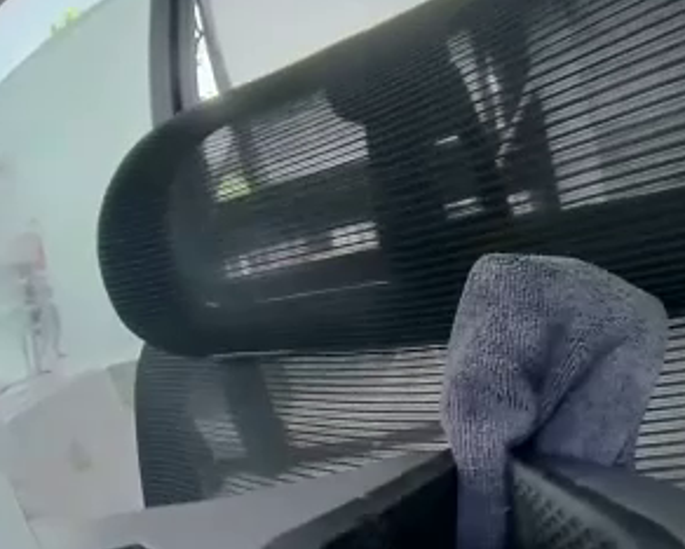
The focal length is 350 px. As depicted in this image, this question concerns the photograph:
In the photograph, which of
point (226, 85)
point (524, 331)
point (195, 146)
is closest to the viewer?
point (524, 331)

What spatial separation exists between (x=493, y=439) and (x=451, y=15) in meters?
0.171

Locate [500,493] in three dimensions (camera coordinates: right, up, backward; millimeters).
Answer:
(41, -66, -88)

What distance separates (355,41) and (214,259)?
0.143 metres

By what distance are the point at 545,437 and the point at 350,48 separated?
0.198 metres

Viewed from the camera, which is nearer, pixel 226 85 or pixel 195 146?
pixel 195 146

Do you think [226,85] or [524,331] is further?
[226,85]

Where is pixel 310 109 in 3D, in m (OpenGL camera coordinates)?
(-0.020, 0.085, -0.186)

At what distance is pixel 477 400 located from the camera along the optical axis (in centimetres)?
8.9

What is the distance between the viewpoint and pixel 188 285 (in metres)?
0.230

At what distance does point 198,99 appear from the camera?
40.92 inches

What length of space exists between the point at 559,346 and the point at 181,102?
1172 mm

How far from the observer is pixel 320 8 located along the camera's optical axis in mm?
1006

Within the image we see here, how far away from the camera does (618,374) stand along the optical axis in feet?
0.261

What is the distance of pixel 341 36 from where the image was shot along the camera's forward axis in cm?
102.0

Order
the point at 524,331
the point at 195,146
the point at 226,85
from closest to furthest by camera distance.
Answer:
the point at 524,331 → the point at 195,146 → the point at 226,85

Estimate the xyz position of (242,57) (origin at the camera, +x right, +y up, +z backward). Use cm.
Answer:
(-35.7, 67.4, -110.3)

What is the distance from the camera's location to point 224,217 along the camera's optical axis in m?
0.216

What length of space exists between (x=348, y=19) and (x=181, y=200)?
1.068 metres

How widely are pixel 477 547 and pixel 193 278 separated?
20.5cm

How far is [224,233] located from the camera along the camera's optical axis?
21.7cm

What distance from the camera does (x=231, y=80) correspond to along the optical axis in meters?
1.138

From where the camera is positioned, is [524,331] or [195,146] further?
[195,146]
